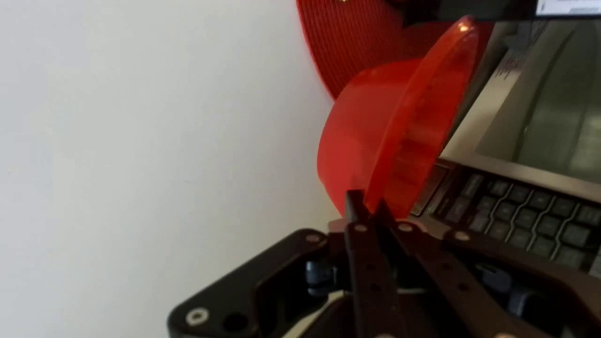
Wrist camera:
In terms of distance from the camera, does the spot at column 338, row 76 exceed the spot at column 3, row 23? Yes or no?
Yes

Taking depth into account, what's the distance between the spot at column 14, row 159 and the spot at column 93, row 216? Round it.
About 5 cm

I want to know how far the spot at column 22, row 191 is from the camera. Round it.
About 17 cm

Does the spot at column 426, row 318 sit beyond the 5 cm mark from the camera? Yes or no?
Yes

